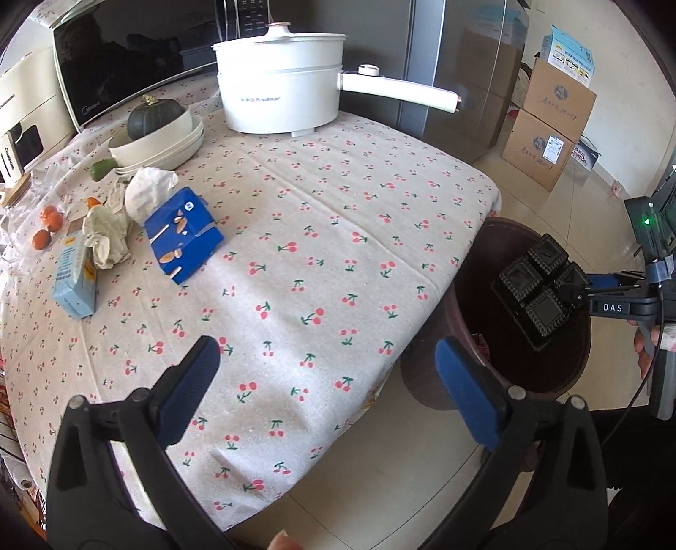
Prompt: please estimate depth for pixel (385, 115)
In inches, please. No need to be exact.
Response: approx. 21 inches

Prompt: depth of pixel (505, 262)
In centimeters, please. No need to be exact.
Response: approx. 36 centimeters

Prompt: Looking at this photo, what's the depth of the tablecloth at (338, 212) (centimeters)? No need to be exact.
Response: approx. 27 centimeters

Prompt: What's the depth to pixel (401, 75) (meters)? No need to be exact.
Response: approx. 0.43 meters

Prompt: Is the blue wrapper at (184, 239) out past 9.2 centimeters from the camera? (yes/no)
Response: yes

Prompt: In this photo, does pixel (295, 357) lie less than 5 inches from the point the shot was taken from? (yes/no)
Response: no

